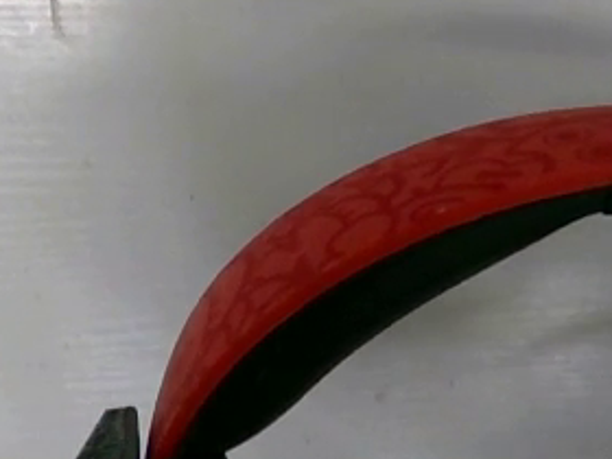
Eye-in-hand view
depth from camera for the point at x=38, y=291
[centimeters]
25.6
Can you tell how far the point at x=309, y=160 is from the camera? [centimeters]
25.8
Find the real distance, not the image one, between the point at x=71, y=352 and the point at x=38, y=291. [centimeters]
2.3
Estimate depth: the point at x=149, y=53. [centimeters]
24.1
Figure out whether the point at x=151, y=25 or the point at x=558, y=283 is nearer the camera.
point at x=151, y=25
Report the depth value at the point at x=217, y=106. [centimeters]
24.9
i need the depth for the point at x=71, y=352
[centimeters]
26.4
